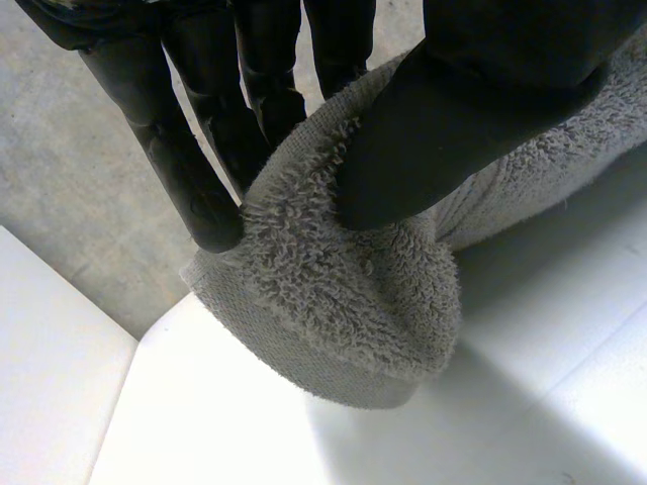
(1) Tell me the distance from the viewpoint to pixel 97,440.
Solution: From the viewpoint of this photo, pixel 97,440 is 428 mm away.
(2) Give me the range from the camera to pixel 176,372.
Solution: From the lens, pixel 176,372 is about 451 mm away.
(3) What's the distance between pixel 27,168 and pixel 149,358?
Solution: The real-world distance between pixel 27,168 and pixel 149,358 is approximately 319 mm.
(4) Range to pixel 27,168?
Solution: The z-distance from the camera to pixel 27,168 is 555 mm.
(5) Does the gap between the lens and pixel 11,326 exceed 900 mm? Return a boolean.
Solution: False
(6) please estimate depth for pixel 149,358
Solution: In camera coordinates, pixel 149,358 has a depth of 538 mm.
